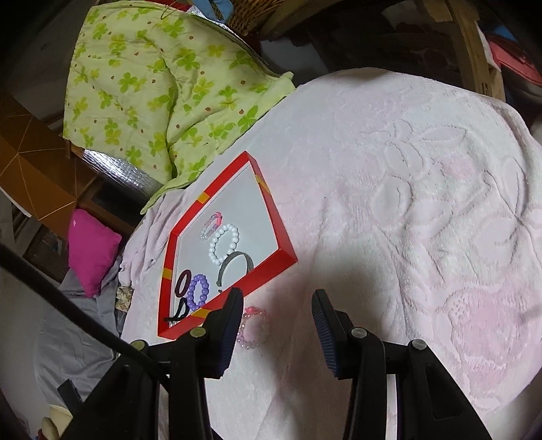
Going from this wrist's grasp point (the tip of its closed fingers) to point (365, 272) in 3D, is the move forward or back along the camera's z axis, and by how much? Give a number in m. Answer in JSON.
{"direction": "forward", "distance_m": 0.030}

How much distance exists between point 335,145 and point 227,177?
22.7 centimetres

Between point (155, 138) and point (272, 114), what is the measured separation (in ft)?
1.85

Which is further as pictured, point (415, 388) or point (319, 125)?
point (319, 125)

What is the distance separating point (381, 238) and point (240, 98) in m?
0.74

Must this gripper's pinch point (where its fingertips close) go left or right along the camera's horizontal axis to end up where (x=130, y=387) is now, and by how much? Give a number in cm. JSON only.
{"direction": "left", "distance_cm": 5.0}

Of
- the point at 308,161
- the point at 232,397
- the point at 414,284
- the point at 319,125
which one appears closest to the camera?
the point at 414,284

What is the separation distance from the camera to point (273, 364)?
0.557 feet

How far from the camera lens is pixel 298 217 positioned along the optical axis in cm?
24.5

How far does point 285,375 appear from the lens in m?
0.16

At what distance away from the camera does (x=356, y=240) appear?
0.18m

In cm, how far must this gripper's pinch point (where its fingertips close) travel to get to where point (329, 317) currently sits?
4.9

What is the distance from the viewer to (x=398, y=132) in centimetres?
19.7

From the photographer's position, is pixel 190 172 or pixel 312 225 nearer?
pixel 312 225

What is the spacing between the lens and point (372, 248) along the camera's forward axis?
0.542 feet

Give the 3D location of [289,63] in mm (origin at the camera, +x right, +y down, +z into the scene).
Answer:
(67, -797, 698)

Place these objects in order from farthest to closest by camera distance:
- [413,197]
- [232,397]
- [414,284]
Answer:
[232,397] > [413,197] > [414,284]

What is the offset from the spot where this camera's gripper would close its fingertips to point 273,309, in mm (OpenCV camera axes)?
(-2, 35, 72)

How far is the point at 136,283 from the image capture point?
667 millimetres

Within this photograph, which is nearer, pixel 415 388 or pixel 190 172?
pixel 415 388

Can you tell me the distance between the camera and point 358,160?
22.2 centimetres

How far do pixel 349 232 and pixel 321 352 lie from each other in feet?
0.36

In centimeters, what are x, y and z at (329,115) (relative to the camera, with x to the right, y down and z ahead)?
(9.5, -21.4, 30.9)

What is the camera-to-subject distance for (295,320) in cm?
17.9

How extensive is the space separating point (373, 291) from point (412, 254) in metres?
0.04

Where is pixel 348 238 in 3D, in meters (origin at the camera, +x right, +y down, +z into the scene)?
(0.068, 0.000, 0.186)

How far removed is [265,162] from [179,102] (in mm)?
671
